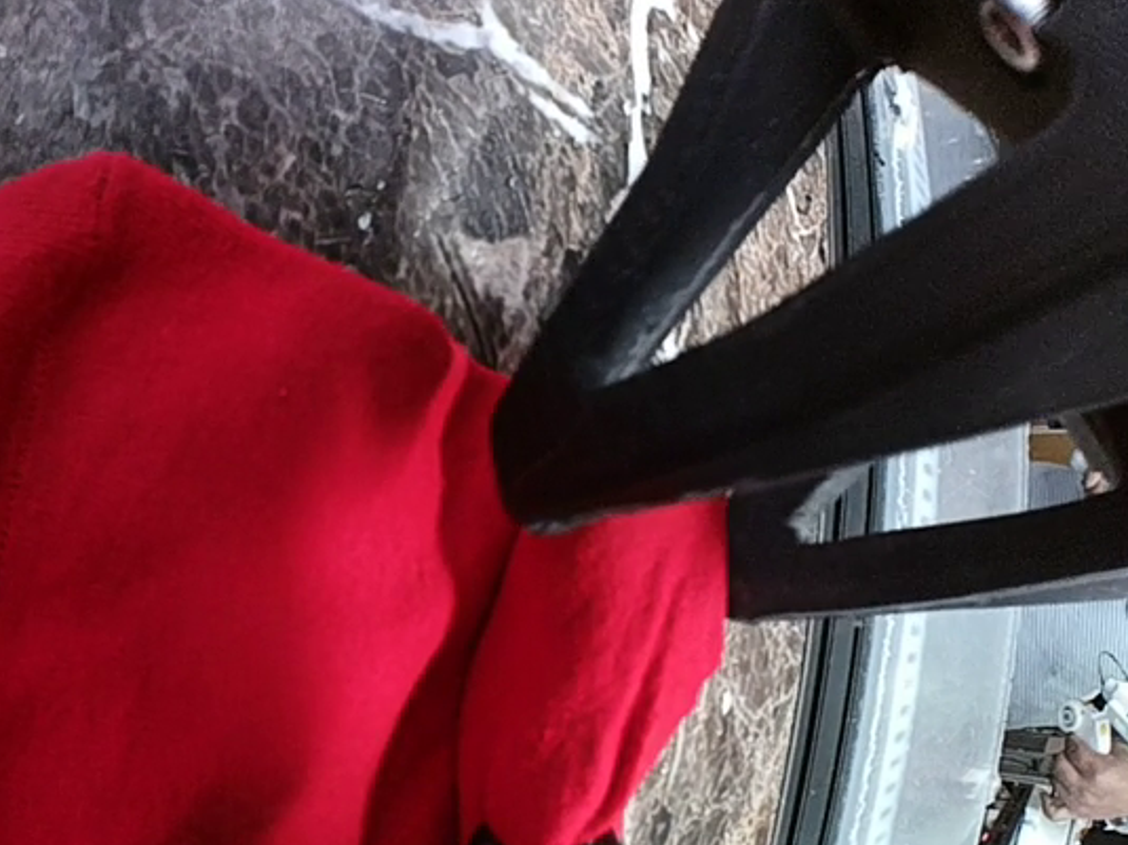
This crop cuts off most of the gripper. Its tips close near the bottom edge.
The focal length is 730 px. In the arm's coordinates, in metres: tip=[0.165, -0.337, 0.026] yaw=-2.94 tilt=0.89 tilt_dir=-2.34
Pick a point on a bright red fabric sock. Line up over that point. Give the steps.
Bright red fabric sock: pixel (222, 641)
Spot straight below the gripper: (501, 826)
Offset right in the image ≈ -0.040 m
Offset up in the image ≈ 0.034 m
Image right, in the arm's axes = (cos(yaw), sin(yaw)) = (cos(-2.94), sin(-2.94)) = (-0.980, -0.200)
Image up, in the arm's axes = (-sin(yaw), cos(yaw)) = (0.200, -0.980)
Move = offset right × image right + offset up × image up = -0.040 × (-0.980, -0.200) + 0.034 × (0.200, -0.980) = (0.046, -0.025) m
New position = tip + move = (0.165, -0.337) + (0.046, -0.025) = (0.211, -0.362) m
Distance to move = √(0.046² + (-0.025)²) = 0.052 m
Lined up to begin with (within 0.02 m)? 0.052 ≥ 0.02, so no
